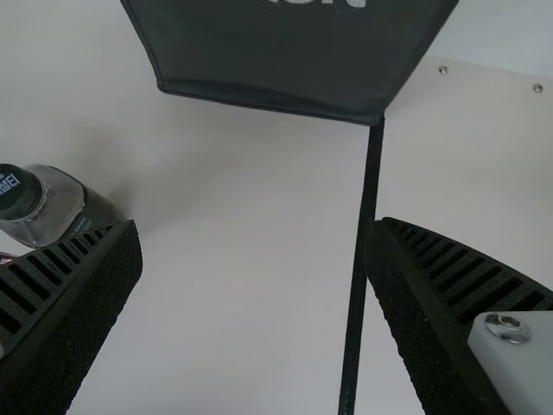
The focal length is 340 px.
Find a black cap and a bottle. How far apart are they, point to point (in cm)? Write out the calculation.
Black cap: pixel (20, 185), depth ≈ 24.1 cm
Bottle: pixel (47, 207), depth ≈ 26.2 cm
Gap across the image ≈ 1.6 cm
Depth gap = 26.2 − 24.1 = 2.1 cm
Straight-line distance = √(gap across the image² + depth gap²) = √(1.6² + 2.1²) = 2.6 cm
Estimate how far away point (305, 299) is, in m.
0.390
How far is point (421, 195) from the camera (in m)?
0.431
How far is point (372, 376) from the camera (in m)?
0.373
